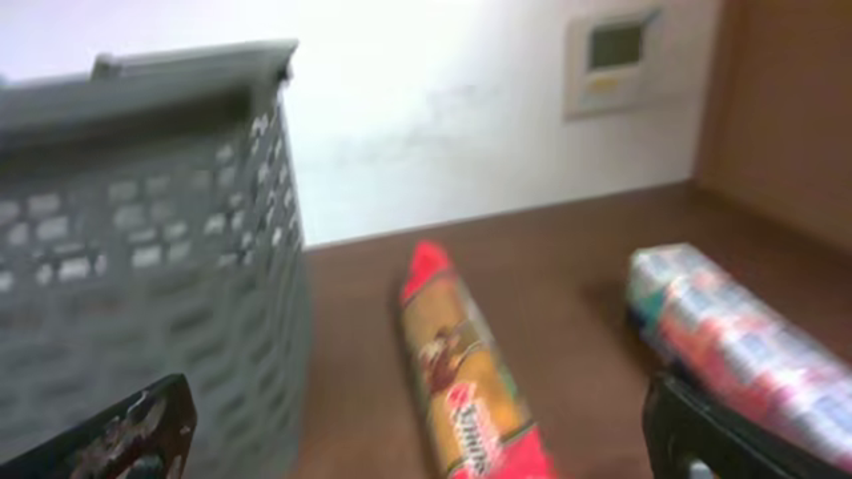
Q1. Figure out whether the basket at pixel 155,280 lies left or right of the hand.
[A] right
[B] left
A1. B

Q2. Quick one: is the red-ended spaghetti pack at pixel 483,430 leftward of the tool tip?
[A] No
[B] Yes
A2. A

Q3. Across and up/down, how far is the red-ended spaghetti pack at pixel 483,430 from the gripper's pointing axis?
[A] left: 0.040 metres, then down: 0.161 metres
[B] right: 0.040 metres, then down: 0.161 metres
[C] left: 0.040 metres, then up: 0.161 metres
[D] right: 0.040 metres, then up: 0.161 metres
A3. B

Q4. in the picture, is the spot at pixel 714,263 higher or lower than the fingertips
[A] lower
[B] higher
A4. B

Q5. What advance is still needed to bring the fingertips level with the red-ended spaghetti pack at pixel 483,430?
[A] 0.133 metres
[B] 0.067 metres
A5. A

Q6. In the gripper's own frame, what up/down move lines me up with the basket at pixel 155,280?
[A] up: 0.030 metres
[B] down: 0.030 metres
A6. B

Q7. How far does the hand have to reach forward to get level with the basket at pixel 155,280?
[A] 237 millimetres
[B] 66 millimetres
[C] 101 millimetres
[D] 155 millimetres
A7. C

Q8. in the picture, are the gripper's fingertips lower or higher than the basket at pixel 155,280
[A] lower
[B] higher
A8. A

